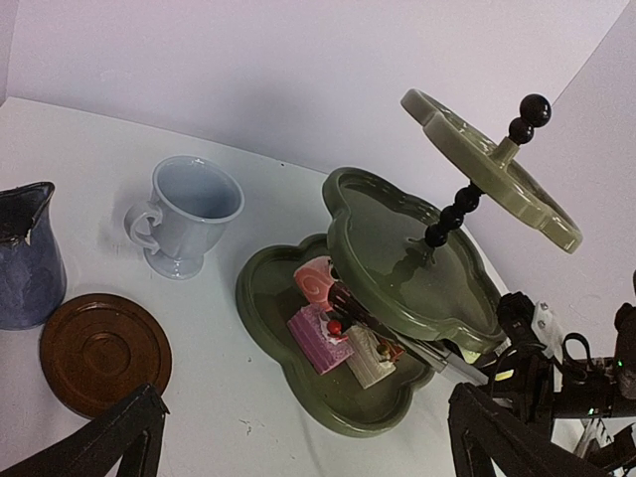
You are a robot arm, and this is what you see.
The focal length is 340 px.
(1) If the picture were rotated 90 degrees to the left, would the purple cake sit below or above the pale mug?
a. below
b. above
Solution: b
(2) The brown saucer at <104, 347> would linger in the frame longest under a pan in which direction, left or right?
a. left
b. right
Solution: a
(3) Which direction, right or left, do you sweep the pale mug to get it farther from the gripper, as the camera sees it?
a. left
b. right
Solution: a
